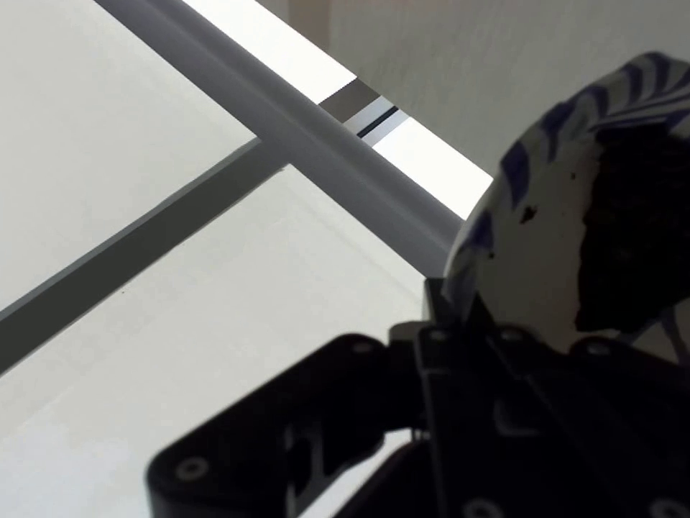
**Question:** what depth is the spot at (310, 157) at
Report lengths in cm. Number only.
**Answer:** 62.7

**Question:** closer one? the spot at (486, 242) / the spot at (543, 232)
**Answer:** spot at (486, 242)

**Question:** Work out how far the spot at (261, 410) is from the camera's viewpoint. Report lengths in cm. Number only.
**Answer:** 9.9

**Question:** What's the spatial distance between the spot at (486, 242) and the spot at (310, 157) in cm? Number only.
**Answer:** 51.4

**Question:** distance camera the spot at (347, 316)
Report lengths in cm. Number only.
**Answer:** 55.0

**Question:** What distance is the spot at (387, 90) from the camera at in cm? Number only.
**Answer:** 52.1

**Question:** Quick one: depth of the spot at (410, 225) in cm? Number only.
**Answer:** 59.3

